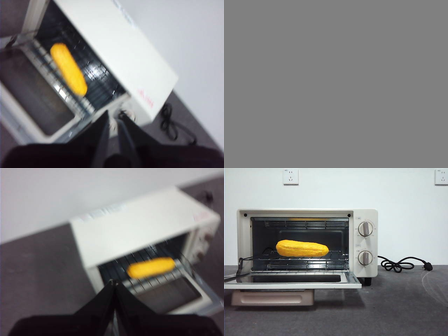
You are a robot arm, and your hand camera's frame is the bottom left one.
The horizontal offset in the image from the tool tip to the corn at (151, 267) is 4 inches right.
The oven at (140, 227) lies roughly 12 inches from the fingertips.
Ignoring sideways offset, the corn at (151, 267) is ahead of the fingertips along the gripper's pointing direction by 12 inches.
